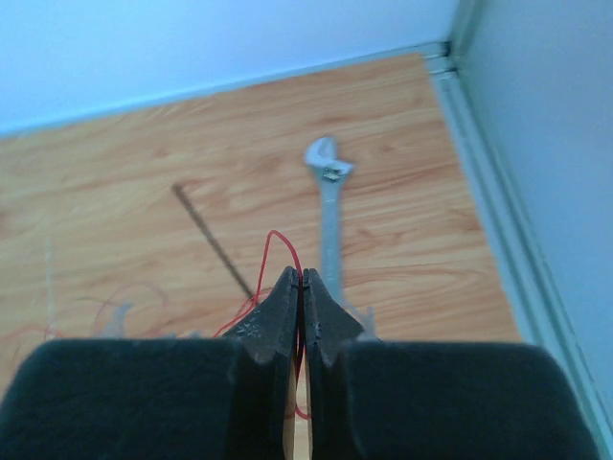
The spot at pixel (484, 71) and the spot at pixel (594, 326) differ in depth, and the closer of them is the spot at pixel (594, 326).
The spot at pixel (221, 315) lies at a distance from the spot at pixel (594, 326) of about 41.2 centimetres.
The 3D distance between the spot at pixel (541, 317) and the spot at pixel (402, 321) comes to 15.6 centimetres.
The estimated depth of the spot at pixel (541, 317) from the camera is 41.5 centimetres.
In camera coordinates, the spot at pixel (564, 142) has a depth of 39.2 centimetres.
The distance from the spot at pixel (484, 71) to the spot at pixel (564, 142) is 18.9 centimetres.
